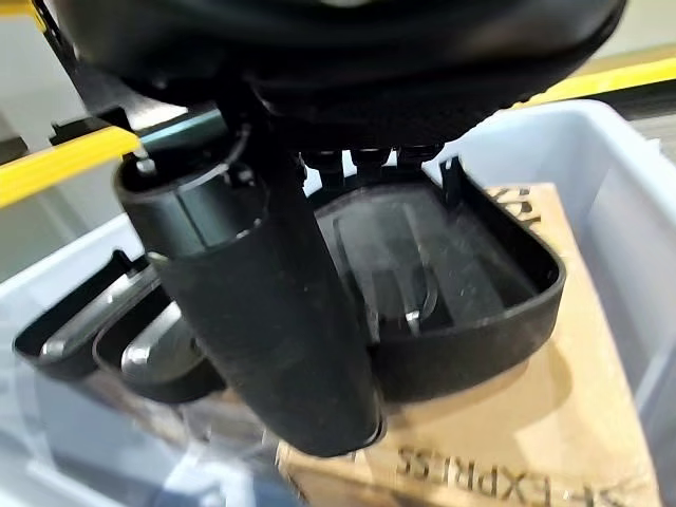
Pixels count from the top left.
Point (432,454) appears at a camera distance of 11 centimetres.
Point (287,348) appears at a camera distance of 7 centimetres.
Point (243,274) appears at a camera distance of 6 centimetres.
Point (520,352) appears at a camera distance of 11 centimetres.
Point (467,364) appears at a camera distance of 11 centimetres.
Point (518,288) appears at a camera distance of 14 centimetres.
